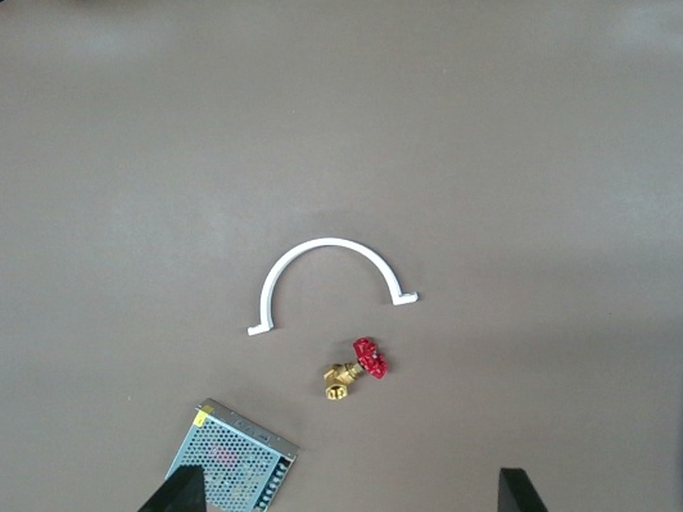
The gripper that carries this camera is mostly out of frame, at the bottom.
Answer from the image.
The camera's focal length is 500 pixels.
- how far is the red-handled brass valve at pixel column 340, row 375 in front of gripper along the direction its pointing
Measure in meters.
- 0.405 meters
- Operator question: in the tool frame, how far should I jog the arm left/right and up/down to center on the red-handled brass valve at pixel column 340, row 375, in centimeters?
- 3.9 centimeters left; 5.2 centimeters down
